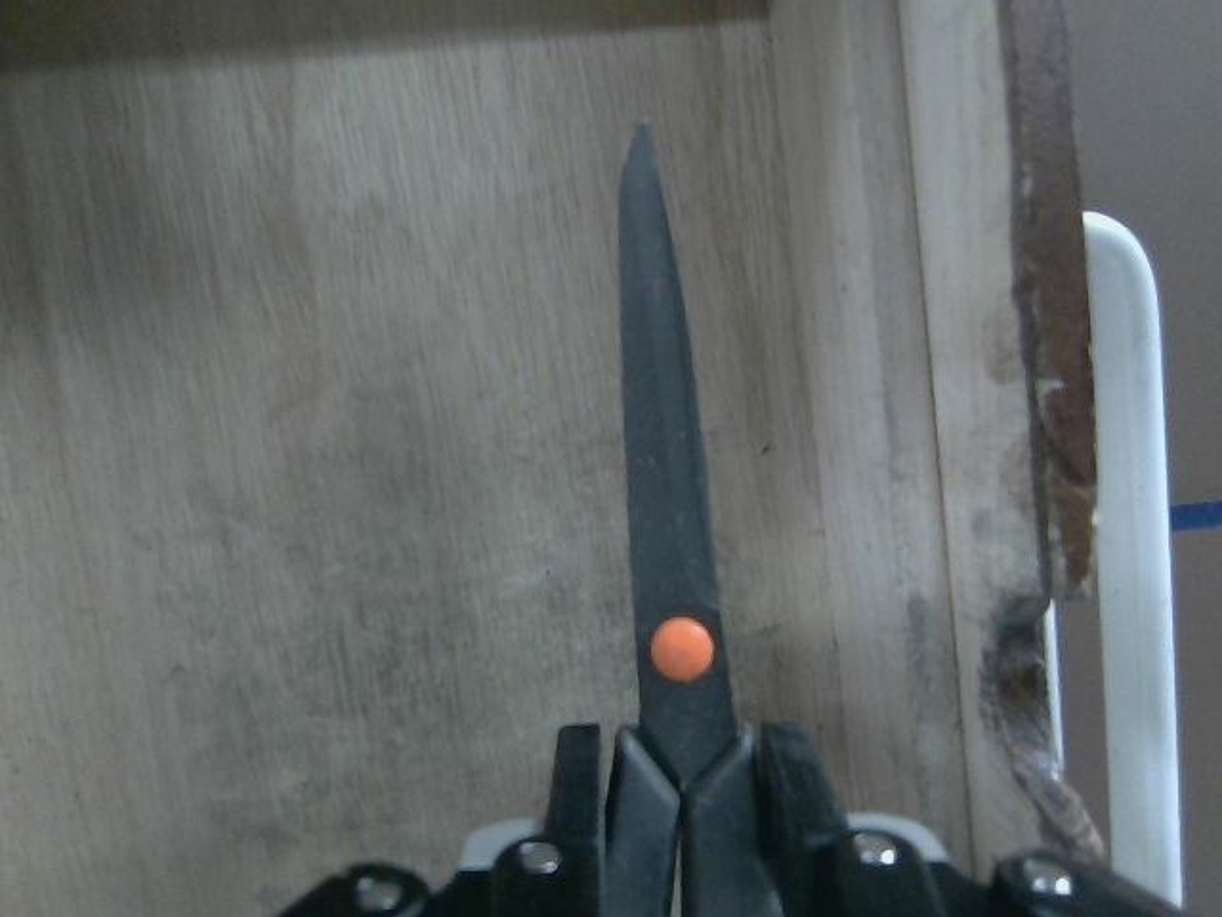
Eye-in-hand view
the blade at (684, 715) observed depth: 15 centimetres
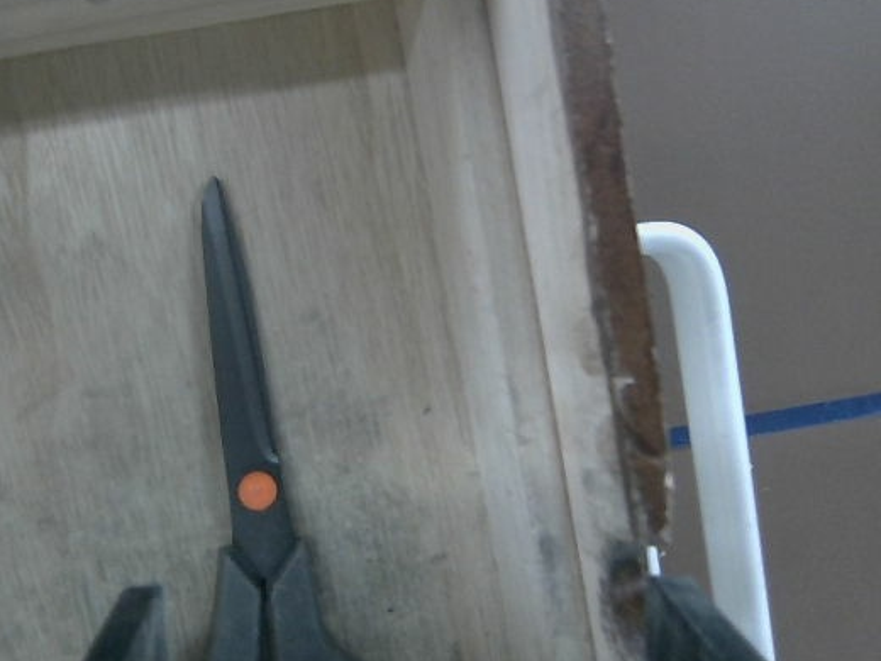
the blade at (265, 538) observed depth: 20 centimetres
